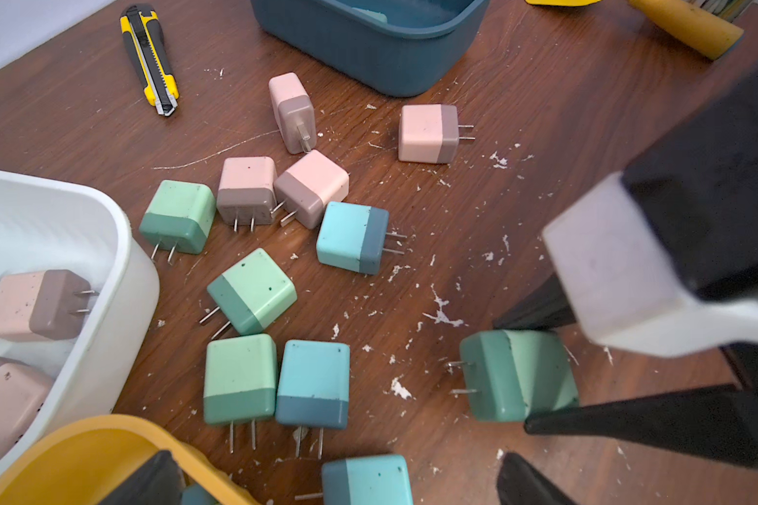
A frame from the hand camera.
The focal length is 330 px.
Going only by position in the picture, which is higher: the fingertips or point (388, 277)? point (388, 277)
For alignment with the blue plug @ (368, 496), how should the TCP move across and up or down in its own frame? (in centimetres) 2 centimetres right, 8 centimetres down
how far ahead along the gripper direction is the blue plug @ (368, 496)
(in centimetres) 4 centimetres
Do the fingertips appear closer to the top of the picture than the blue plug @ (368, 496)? yes
